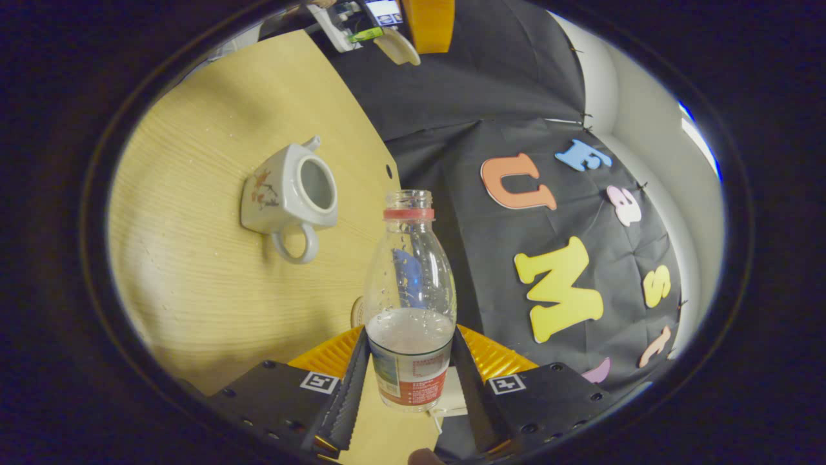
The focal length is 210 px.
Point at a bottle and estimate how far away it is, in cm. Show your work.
Location: (408, 320)
Endpoints: (363, 300), (455, 300)
Apparent size = 455 - 363 = 92 px
True size ≈ 5.0 cm
Distance from the camera = focal length × true size / apparent size = 210 × 5.0 / 92 = 11.4 cm
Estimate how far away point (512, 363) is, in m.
0.09
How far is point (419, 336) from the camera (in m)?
0.10
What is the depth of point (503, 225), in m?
0.70
